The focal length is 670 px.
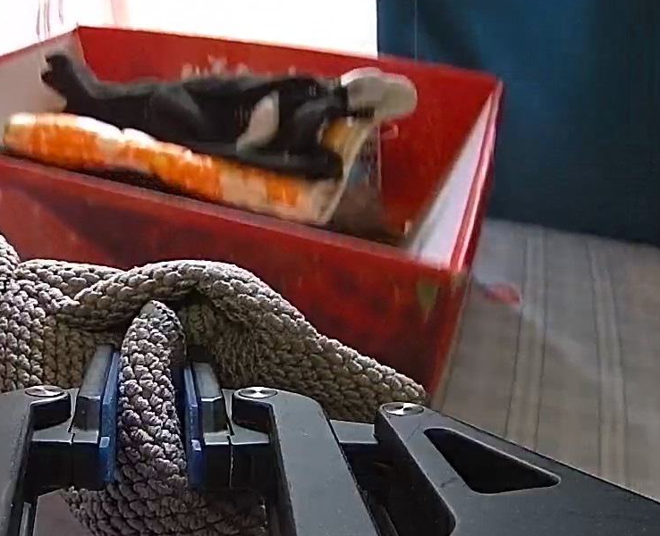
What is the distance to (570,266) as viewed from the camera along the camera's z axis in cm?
46.8

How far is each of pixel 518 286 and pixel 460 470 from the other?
0.37 metres

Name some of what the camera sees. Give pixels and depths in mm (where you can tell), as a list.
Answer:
- box [272,270]
- checked bedsheet [630,386]: 352 mm

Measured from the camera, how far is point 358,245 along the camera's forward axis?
19.9 cm

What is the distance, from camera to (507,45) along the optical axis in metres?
0.48

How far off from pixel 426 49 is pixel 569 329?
0.24m

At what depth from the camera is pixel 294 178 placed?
0.938 ft

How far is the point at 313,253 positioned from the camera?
0.667ft

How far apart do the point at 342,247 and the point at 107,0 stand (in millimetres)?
962

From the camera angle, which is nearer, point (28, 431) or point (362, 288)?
point (28, 431)

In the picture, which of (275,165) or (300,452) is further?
(275,165)

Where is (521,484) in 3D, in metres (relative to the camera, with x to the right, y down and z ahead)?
(0.026, 0.028, 0.081)

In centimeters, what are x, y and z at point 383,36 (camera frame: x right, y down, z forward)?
(4.8, -18.0, 50.6)

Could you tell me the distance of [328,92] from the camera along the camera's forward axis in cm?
31.1

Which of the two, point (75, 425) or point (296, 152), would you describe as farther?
point (296, 152)

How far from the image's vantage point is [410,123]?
1.323ft

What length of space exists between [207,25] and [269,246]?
197.7 centimetres

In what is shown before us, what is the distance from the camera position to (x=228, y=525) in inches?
4.61
